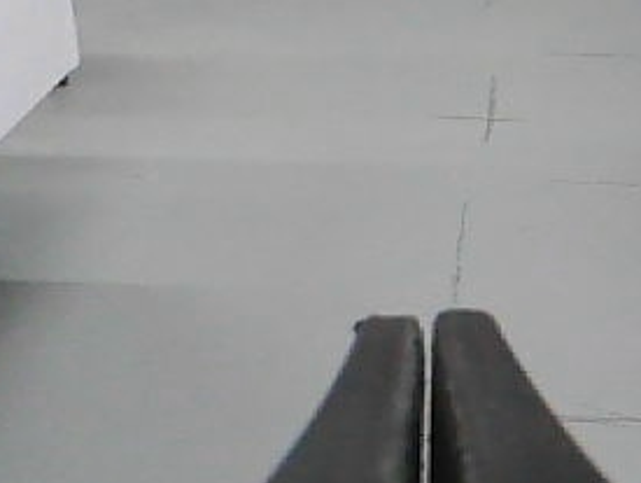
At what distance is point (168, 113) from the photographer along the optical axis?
2.598m

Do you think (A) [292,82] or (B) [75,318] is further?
(A) [292,82]

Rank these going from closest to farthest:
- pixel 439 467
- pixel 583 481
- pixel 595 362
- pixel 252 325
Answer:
pixel 583 481
pixel 439 467
pixel 595 362
pixel 252 325

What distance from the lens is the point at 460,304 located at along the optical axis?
6.154 feet

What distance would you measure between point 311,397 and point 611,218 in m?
0.717

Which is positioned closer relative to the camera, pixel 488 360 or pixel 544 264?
pixel 488 360

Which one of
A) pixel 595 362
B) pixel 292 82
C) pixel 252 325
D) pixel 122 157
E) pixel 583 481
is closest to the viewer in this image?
pixel 583 481

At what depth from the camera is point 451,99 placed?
260.2 centimetres

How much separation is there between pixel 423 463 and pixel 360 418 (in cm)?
1.3

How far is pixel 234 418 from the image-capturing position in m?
1.660

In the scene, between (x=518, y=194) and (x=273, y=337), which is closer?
(x=273, y=337)

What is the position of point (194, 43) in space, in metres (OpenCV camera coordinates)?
(-0.330, -0.515, 2.998)

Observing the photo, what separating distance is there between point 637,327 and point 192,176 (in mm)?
952

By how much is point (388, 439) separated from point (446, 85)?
2.621m

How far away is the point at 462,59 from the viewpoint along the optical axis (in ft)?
9.230

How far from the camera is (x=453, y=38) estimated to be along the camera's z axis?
2947 mm

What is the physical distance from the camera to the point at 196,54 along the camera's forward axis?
291.2 centimetres

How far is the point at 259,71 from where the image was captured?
2797mm

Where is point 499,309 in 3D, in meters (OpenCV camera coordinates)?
(0.286, 0.109, 1.853)

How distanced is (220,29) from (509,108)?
920 mm

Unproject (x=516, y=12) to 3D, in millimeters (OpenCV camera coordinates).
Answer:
(532, -623, 3086)

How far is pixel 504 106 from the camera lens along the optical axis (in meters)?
2.548

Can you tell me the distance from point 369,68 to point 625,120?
654mm
